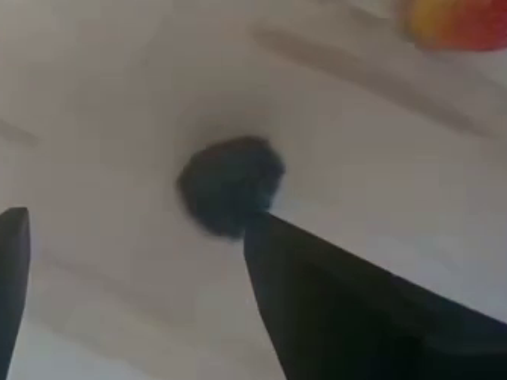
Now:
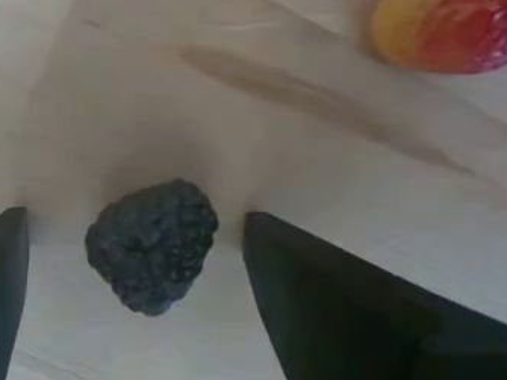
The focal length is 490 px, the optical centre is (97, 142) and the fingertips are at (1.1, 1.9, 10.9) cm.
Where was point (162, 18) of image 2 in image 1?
[243, 7]
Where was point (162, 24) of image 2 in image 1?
[243, 12]
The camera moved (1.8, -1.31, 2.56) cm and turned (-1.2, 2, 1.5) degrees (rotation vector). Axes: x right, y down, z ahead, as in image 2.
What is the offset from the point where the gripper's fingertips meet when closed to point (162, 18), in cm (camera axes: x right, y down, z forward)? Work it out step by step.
Match in image 1: (243, 7)
Lens distortion: small
Without the rotation = (243, 7) rotated by (1.2, -2, -1.5) degrees = (222, -6)
Parallax in x = 222 − 162 = 60 px
Pixels from centre = 222 − 97 = 125 px
Depth = (focal length × move right − pixels from centre × move ahead) / parallax = (490 × 1.8 − 125 × 2.56) / 60 = (882 − 320) / 60 = 562 / 60 = 9.4 cm
Right of the camera = (x − centre x) × depth / focal length = (162 − 97) × 9.4 / 490 = 1.2 cm
Down from the camera = (y − centre y) × depth / focal length = (18 − 142) × 9.4 / 490 = -2.4 cm
From the fingertips = (right, down, depth) − fingertips = (1.2, -2.4, 9.4) − (1.1, 1.9, 10.9) = (0.1, -4.3, -1.5) cm
If I closed now, would that point be between the fingertips? no
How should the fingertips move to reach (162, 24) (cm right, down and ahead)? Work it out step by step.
Match in image 1: (243, 12)
Lens distortion: small
Without the rotation = (243, 12) rotated by (1.2, -2, -1.5) degrees = (222, -1)
Parallax in x = 222 − 162 = 60 px
Pixels from centre = 222 − 97 = 125 px
Depth = (focal length × move right − pixels from centre × move ahead) / parallax = (490 × 1.8 − 125 × 2.56) / 60 = (882 − 320) / 60 = 562 / 60 = 9.4 cm
Right of the camera = (x − centre x) × depth / focal length = (162 − 97) × 9.4 / 490 = 1.2 cm
Down from the camera = (y − centre y) × depth / focal length = (24 − 142) × 9.4 / 490 = -2.3 cm
From the fingertips = (right, down, depth) − fingertips = (1.2, -2.3, 9.4) − (1.1, 1.9, 10.9) = (0.1, -4.2, -1.5) cm
If I closed now, would that point be between the fingertips? no
